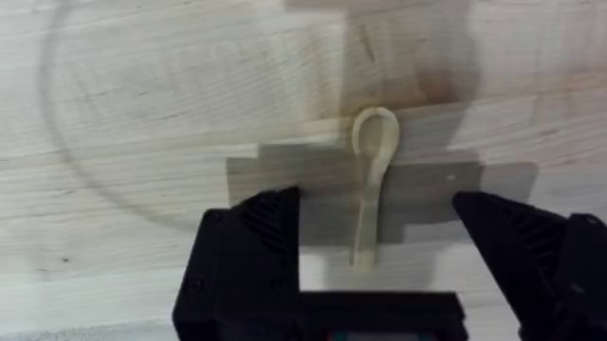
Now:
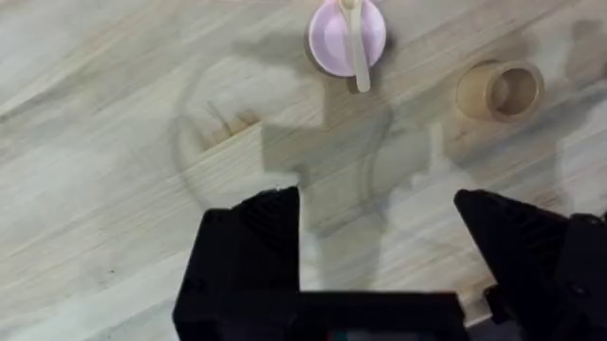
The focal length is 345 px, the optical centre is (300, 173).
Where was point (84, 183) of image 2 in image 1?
[45, 93]
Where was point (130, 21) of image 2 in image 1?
out of view
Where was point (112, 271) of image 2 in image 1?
[65, 259]
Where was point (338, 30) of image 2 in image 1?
out of view
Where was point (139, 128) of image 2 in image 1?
[202, 21]
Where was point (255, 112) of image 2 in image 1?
[456, 80]
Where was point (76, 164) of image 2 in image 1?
[32, 47]
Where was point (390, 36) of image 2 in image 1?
out of view
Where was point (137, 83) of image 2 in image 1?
out of view
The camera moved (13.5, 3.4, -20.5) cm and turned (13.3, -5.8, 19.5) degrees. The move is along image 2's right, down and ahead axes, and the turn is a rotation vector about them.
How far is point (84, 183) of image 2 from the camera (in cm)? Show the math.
Match in image 1: (45, 93)
Lens distortion: small
Without the rotation = (45, 93) rotated by (-13.3, 5.8, -19.5) degrees = (97, 253)
Disparity in y = 253 - 183 = 70 px
Pixels from centre = 253 - 173 = 80 px
Depth = (focal length * move down - pixels from centre * move ahead) / disparity = (345 * 3.4 - 80 * (-20.5)) / 70 = (1173 - (-1640)) / 70 = 2813 / 70 = 40.2 cm
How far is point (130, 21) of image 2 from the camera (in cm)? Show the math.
Match in image 1: out of view, so can't triangulate
Depth: about 35.9 cm
